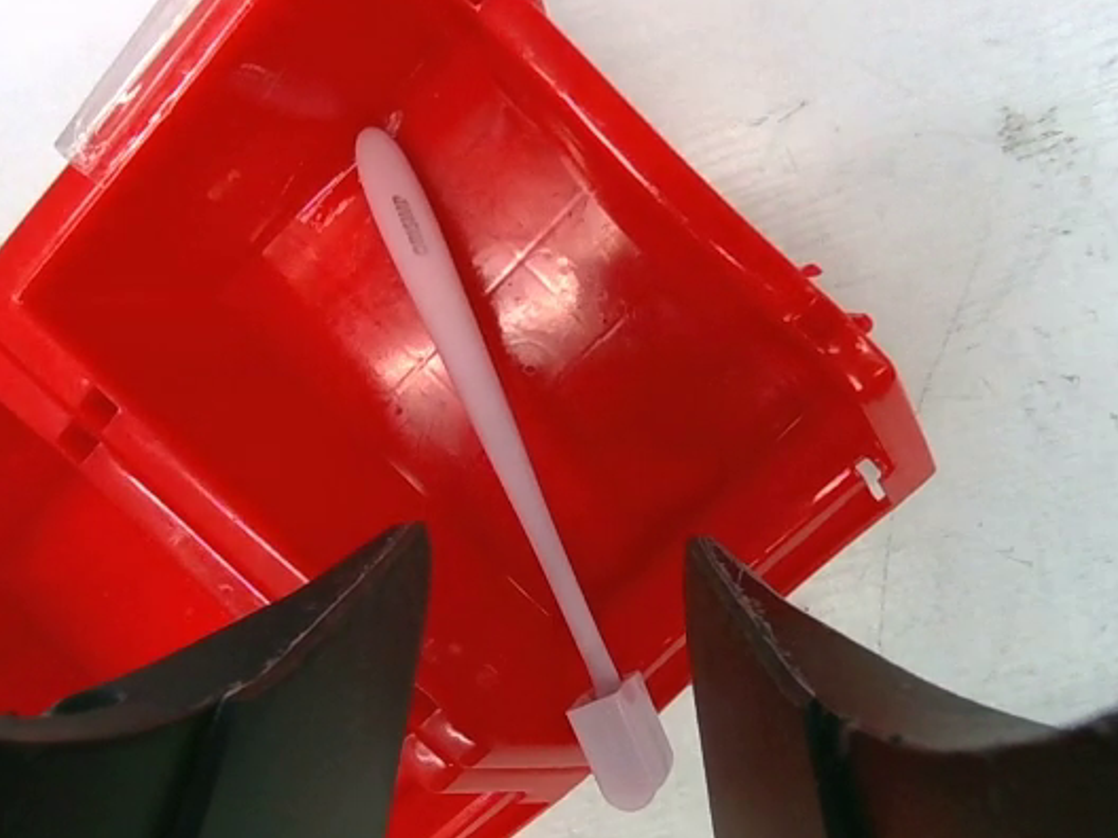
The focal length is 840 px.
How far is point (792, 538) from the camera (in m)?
0.20
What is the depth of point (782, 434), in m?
0.23
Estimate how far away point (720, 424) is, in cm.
23.6
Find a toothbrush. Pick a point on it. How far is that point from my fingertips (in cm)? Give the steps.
Where the fingertips would meet: pixel (552, 549), depth: about 14.9 cm
Toothbrush: pixel (615, 724), depth: about 18.3 cm
Ahead = object depth - fingertip depth = 18.3 - 14.9 = 3.4 cm
Right of the fingertips: about 1.3 cm
Down from the fingertips: about 4.3 cm
Straight-line distance = sqrt(ahead^2 + right^2 + down^2) = sqrt(3.4^2 + 1.3^2 + 4.3^2) = 5.6 cm
